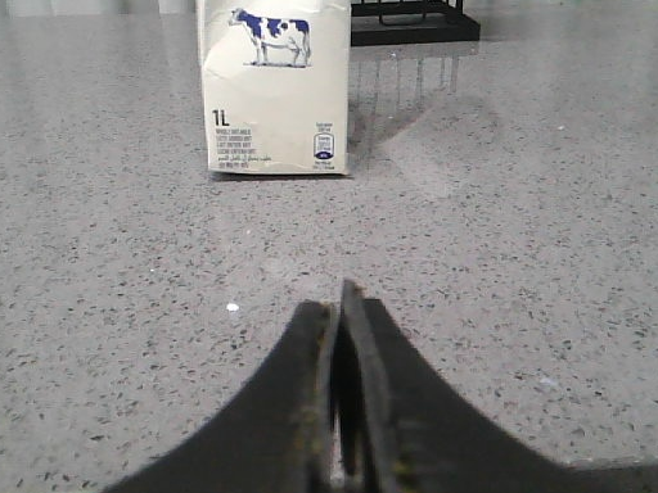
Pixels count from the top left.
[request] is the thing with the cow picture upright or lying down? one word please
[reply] upright
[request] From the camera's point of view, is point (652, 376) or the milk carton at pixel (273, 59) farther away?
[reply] The milk carton at pixel (273, 59)
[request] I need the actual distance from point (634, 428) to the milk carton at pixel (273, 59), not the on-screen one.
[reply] About 8.4 inches
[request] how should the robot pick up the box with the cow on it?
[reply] grip it gently by its sides and keep it level so it doesn't get crushed or spill.
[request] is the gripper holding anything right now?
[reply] no, the gripper doesn't seem to be holding anything.
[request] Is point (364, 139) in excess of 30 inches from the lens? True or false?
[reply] False
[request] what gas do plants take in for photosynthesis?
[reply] carbon dioxide
